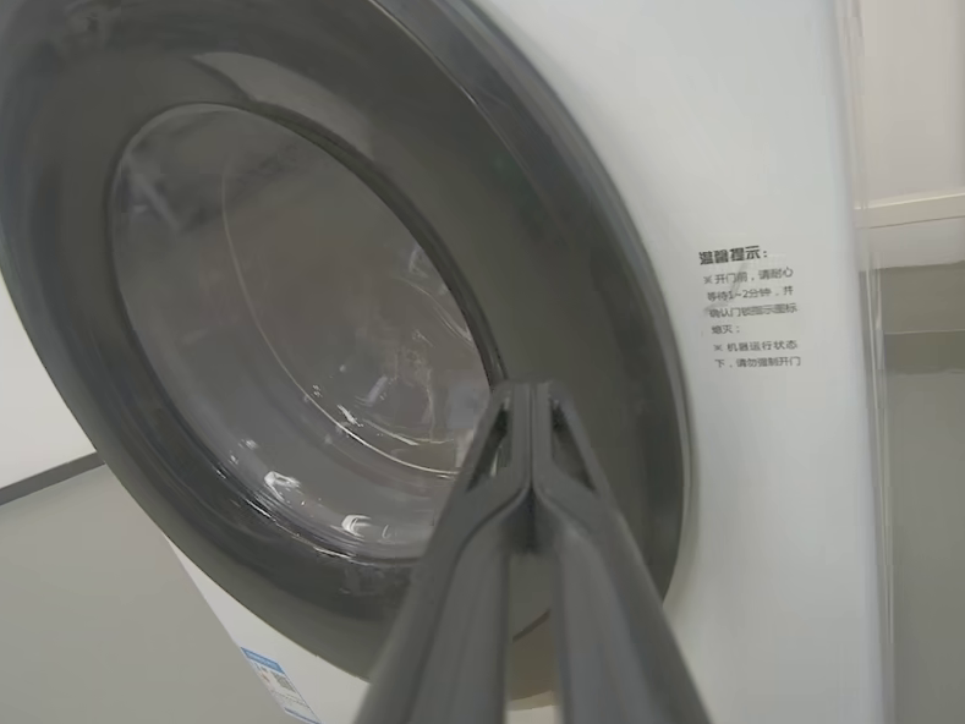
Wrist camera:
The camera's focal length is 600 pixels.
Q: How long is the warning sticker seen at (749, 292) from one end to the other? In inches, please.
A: I'd say 1.8 inches.
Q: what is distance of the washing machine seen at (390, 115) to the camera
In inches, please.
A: 8.7 inches, roughly.
